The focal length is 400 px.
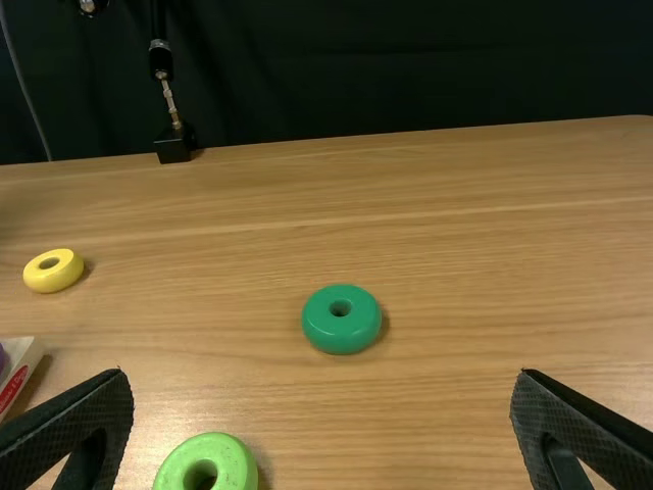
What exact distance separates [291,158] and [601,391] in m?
0.435

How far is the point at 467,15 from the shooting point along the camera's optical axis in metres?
0.593

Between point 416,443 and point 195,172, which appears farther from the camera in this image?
point 195,172

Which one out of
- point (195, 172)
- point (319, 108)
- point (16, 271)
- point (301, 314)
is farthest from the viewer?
point (319, 108)

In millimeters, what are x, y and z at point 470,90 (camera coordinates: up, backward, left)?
(259, -651, -250)

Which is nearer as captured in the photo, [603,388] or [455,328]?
[603,388]

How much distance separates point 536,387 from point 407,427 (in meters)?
0.166

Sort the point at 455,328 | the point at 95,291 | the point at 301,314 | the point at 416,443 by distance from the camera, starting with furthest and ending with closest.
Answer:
the point at 95,291, the point at 301,314, the point at 455,328, the point at 416,443

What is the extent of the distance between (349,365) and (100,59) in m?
0.663

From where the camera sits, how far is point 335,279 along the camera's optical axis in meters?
0.343

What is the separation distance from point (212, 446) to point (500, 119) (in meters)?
0.674

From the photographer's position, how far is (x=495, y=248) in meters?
0.356

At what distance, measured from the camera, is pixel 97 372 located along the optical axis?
284mm

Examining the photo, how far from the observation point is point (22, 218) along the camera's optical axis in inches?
19.08

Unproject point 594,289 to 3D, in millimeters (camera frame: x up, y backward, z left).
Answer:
(-33, -306, -214)

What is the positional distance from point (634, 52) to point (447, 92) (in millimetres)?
278

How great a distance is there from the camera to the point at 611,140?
1.680ft

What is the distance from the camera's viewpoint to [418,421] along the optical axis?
0.234 metres

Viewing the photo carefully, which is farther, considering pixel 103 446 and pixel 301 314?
pixel 301 314

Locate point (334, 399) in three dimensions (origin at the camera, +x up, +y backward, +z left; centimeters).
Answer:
(-9.7, -25.0, -0.9)

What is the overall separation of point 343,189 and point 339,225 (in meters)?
0.076

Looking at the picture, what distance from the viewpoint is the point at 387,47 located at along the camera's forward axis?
2.057 feet

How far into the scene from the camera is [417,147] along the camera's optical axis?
54.5 cm
